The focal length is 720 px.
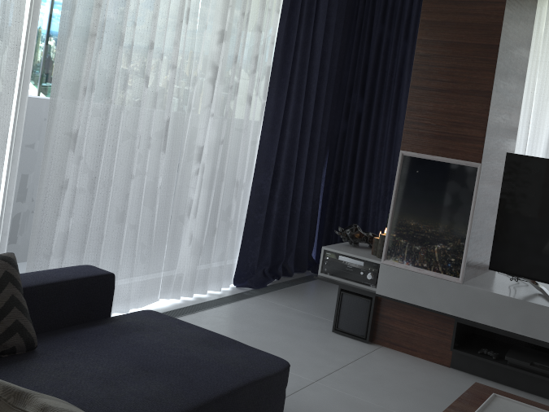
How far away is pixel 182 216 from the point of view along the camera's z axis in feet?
15.3

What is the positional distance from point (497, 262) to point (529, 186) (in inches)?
19.1

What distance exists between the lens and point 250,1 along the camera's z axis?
481cm

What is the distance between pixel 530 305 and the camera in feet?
13.4

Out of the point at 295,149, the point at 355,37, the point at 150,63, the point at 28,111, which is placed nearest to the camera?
the point at 28,111

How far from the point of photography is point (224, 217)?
5.10m

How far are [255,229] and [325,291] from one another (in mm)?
777

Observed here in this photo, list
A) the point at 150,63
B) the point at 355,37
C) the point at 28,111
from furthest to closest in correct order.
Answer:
the point at 355,37, the point at 150,63, the point at 28,111

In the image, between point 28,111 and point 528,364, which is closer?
point 28,111

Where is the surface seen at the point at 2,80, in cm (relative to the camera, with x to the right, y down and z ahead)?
(-129, -59, 332)

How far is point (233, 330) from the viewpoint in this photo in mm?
4412

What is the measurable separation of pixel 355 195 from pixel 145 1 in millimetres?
2795

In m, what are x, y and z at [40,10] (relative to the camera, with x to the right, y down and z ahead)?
(-1.22, -1.01, 3.61)

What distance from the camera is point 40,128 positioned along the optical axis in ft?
12.4

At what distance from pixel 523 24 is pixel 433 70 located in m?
0.73

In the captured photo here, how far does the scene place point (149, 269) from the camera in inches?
175

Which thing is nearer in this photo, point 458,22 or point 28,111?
point 28,111

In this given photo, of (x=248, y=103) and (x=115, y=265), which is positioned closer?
(x=115, y=265)

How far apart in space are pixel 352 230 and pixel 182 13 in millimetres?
1834

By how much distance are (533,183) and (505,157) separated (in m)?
0.50

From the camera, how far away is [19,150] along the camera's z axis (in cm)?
358

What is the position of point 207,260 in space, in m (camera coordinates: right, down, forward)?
(-0.46, 0.37, 5.00)

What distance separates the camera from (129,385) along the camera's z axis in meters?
2.55
